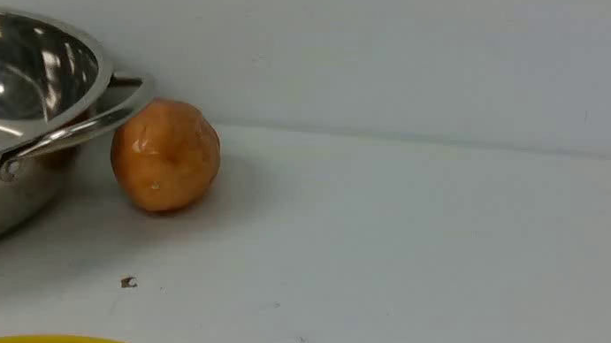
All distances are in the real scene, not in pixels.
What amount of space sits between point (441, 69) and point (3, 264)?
32.0cm

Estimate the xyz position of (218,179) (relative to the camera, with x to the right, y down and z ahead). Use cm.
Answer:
(-5.8, 0.5, 55.0)

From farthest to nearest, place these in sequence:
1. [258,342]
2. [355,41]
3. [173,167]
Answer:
1. [355,41]
2. [173,167]
3. [258,342]

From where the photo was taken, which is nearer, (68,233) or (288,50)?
(68,233)

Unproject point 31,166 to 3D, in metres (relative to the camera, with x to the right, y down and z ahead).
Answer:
(-0.146, -0.002, 0.451)

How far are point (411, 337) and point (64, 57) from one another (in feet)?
1.04

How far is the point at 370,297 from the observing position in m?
0.43

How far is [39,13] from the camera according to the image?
634 mm

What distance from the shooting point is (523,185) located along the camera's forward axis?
21.49 inches

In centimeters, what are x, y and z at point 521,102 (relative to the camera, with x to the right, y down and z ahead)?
(16.0, -5.1, 58.6)

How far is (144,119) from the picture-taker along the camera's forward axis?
0.48 m

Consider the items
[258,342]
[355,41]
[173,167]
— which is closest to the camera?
[258,342]

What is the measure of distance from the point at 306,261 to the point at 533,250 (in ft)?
0.45

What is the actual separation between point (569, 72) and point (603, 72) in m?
0.02

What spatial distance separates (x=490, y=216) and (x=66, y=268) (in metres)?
0.26

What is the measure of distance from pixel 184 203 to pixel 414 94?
0.659 feet

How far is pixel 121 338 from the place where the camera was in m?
0.40

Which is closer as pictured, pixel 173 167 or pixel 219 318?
pixel 219 318

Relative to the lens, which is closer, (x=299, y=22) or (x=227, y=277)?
(x=227, y=277)

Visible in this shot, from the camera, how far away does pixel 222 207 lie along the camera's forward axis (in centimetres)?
51.6

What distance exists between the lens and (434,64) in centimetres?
58.7

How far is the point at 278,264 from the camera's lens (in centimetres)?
45.7

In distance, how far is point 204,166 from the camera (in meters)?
0.50
